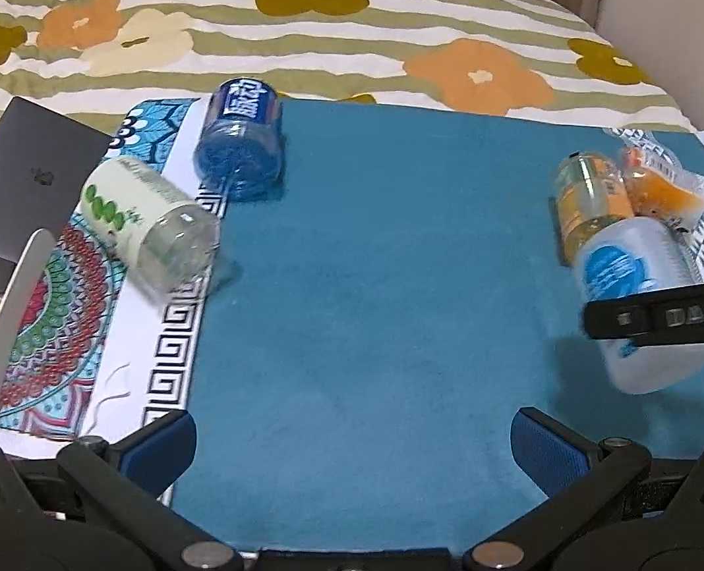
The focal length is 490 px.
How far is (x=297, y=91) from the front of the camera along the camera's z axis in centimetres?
79.5

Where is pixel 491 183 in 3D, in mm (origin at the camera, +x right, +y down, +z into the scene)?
(118, -87, 401)

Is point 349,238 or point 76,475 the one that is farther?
point 349,238

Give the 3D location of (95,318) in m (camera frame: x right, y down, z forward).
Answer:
(-0.175, 0.021, 0.302)

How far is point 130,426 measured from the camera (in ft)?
0.856

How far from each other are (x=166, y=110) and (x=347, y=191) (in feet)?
0.705

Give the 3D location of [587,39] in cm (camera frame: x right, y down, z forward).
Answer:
(60.0, -63.6, 103.9)

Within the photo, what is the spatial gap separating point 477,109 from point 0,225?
0.760 meters

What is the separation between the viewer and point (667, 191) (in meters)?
0.348

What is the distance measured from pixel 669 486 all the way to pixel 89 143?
0.794 m

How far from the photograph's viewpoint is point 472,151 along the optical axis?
426mm

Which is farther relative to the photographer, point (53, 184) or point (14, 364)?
point (53, 184)

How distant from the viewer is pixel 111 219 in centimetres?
28.7

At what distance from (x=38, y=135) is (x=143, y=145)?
0.343 meters

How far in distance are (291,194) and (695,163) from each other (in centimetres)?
46.1

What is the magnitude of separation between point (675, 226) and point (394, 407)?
304mm

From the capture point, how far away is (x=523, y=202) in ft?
1.275

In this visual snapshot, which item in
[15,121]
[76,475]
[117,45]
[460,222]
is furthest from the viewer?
[117,45]

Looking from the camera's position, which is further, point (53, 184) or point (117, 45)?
point (117, 45)

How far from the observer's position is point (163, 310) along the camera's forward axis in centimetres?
31.0

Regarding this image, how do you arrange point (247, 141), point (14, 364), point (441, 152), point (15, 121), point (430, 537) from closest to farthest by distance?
point (430, 537) → point (14, 364) → point (247, 141) → point (441, 152) → point (15, 121)

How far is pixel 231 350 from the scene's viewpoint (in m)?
0.296

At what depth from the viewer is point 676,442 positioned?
0.872 ft
